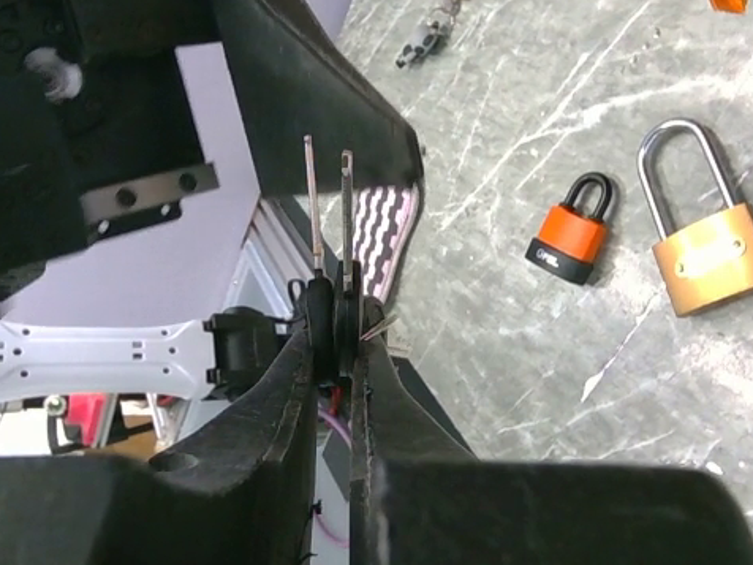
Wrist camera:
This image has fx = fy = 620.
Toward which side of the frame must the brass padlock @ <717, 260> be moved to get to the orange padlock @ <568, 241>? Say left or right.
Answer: left
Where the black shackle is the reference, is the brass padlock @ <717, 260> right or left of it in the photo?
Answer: right
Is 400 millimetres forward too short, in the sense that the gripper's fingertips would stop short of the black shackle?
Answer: No
